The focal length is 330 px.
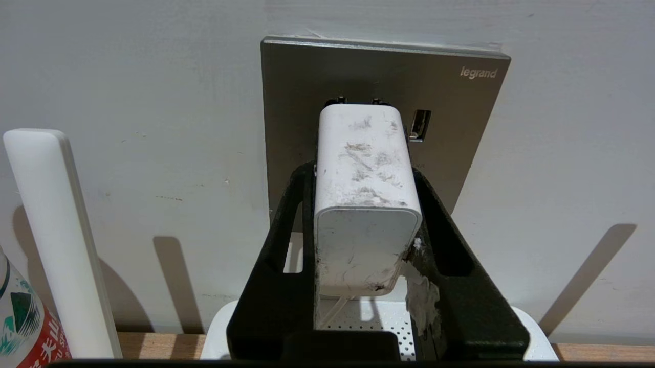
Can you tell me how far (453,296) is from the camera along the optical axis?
0.074 metres

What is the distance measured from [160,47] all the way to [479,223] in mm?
162

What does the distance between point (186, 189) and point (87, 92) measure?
54mm

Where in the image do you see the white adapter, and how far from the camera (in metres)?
(365,148), 0.104 metres

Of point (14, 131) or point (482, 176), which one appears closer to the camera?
point (14, 131)

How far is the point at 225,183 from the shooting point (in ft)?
0.502

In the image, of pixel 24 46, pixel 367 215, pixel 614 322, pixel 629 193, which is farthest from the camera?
pixel 614 322

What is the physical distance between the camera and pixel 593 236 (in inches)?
6.89

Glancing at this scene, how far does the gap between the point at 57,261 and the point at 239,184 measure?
0.074 meters

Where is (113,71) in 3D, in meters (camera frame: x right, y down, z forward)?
(-0.081, -0.044, 0.122)

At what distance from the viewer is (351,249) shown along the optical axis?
107 millimetres

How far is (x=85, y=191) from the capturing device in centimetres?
15.6

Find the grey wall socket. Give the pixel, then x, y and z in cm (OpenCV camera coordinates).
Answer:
(460,122), at (5.0, -2.5, 12.6)

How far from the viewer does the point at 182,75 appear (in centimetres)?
12.3

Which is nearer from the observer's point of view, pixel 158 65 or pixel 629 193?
pixel 158 65

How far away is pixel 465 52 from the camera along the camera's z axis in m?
0.113

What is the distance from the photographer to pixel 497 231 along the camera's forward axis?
172 millimetres

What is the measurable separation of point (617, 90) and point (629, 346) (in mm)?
212

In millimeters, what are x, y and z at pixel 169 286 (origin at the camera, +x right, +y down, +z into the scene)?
(-97, 59, 199)
